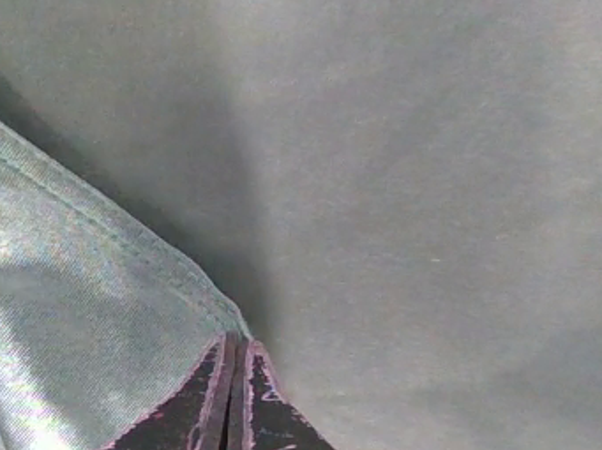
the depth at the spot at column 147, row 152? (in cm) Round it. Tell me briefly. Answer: Looks like 16 centimetres.
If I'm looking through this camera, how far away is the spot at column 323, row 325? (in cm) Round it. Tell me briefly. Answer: About 17 centimetres from the camera.
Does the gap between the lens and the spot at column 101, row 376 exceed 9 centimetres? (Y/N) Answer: Y
